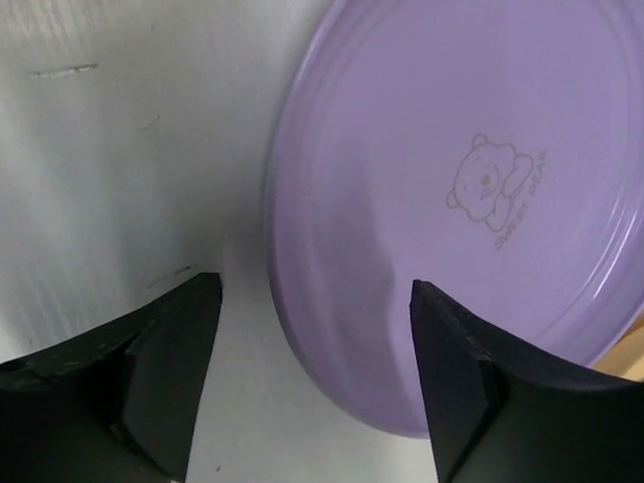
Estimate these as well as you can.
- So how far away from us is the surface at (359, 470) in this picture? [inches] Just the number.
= 8.2
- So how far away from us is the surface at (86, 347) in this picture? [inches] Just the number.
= 3.5
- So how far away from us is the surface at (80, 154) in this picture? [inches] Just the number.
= 4.9
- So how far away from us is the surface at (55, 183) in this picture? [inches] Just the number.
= 4.9
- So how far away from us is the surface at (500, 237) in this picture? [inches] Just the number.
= 7.6
